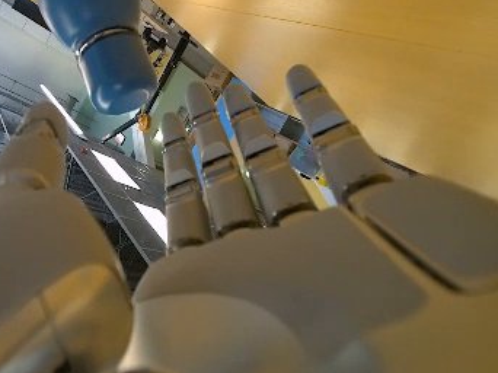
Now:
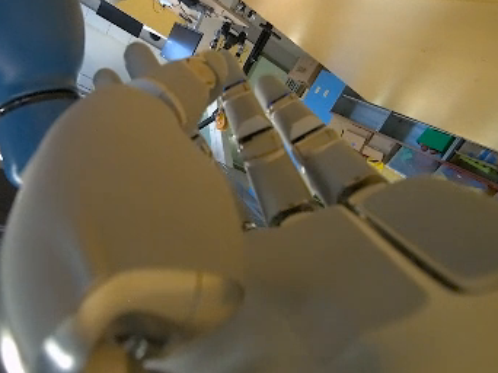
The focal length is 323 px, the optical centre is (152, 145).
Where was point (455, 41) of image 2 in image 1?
[325, 59]
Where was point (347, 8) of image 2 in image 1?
[250, 26]
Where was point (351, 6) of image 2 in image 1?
[253, 25]
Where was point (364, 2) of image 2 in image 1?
[262, 22]
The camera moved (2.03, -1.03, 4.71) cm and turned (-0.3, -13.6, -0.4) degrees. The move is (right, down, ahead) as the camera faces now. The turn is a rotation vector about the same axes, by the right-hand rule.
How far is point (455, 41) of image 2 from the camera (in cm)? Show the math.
Same point in image 1: (325, 59)
Lens distortion: small, but non-square pixels can throw off triangulation
Depth by eye: about 57.3 cm
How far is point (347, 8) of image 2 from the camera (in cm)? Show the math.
Same point in image 1: (250, 26)
Lens distortion: small, but non-square pixels can throw off triangulation
Depth by eye: about 69.7 cm
